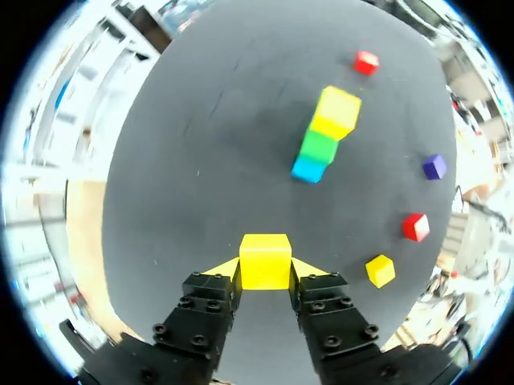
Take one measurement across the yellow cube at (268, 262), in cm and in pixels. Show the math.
Real span ~ 3.2 cm
Endpoints: (239, 262), (291, 262)
Span in the image = 291 - 239 = 52 px
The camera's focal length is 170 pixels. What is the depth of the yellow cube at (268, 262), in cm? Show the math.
Distance = focal length * real span / span in the image = 170 * 3.2 / 52 = 10.5 cm
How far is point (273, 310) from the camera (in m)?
0.20
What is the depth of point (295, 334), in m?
0.20
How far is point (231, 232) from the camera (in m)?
0.21
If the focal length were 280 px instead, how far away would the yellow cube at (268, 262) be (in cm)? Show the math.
Distance = focal length * real span / span in the image = 280 * 3.2 / 52 = 17.2 cm
